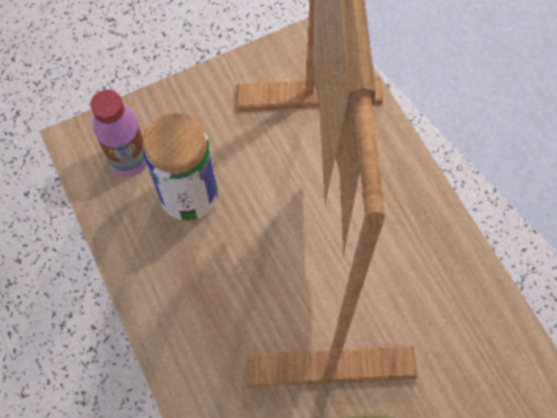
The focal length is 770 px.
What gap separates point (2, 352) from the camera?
751 millimetres

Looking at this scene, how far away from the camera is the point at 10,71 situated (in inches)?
34.45

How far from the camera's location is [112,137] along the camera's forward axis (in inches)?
29.28

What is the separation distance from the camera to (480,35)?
1.836 metres

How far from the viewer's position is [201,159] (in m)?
0.707

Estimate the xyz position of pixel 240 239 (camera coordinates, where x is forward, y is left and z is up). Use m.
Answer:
(0.795, 0.039, -0.031)

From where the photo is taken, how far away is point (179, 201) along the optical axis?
75.2cm

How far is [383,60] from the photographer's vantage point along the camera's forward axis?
5.940ft

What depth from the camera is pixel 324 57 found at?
522 mm

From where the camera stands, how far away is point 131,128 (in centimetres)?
74.9

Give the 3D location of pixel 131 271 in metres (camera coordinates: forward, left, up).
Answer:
(0.782, 0.150, -0.063)
